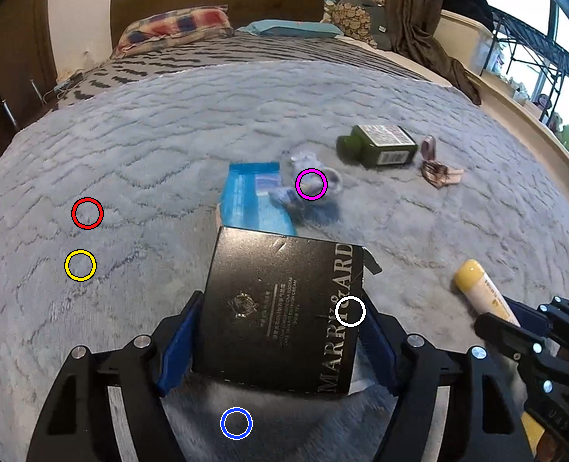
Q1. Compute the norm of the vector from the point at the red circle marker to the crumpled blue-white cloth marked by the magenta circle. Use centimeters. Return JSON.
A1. {"estimate_cm": 18.1}

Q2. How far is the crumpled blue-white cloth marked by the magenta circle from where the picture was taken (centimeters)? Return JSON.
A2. {"estimate_cm": 14.7}

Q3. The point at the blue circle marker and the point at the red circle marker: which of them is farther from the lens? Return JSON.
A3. {"estimate": "point at the red circle marker"}

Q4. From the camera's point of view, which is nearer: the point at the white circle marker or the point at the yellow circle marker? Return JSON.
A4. {"estimate": "point at the white circle marker"}

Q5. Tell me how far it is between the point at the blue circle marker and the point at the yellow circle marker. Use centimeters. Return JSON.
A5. {"estimate_cm": 14.2}

